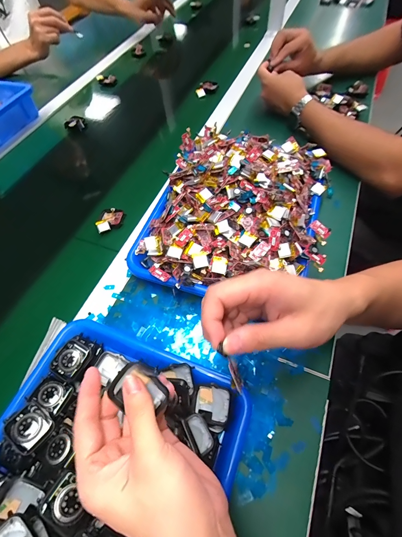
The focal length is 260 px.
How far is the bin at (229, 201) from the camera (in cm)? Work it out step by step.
Edge pixels: (127, 257), (325, 257)
Physical size: about 31.2 cm
Apparent size = 325 - 127 = 198 px
Depth = focal length * physical size / apparent size = 260 * 31.2 / 198 = 41.0 cm
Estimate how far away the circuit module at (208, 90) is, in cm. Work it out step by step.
Edge pixels: (195, 93), (218, 83)
Physical size: about 6.3 cm
Apparent size = sqrt((218 - 195)^2 + (93 - 83)^2) = 25 px
Depth = focal length * physical size / apparent size = 260 * 6.3 / 25 = 65.5 cm
